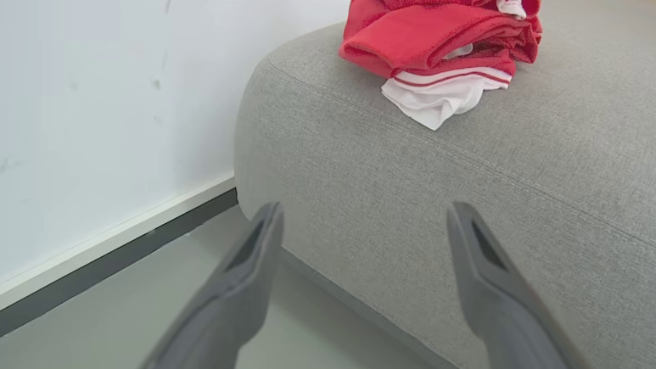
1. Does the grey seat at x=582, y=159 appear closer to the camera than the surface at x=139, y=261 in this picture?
Yes.
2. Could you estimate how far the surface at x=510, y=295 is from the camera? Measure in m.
0.081 metres.
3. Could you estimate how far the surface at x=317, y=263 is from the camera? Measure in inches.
19.0 inches.
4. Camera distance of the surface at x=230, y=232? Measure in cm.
67.6 centimetres.
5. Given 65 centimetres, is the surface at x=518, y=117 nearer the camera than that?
Yes.
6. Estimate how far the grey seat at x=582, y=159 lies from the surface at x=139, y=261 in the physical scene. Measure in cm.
58.2 centimetres.
